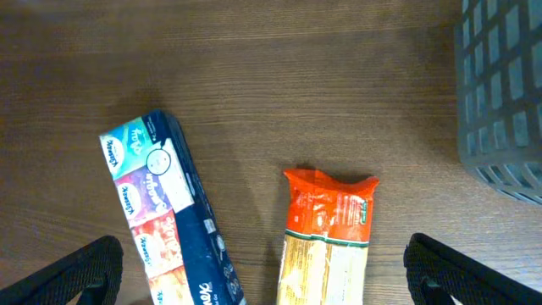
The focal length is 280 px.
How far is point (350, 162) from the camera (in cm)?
30.5
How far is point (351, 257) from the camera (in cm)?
26.3
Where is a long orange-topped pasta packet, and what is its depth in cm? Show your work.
Pixel: (330, 214)
Edges: (286, 236), (369, 241)
Size in the image = sqrt((369 - 286)**2 + (241 - 236)**2) = 83 px
Real size ~ 8.2 cm
Distance = focal length * real size / size in the image = 280 * 8.2 / 83 = 27.7 cm
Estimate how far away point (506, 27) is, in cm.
18.5
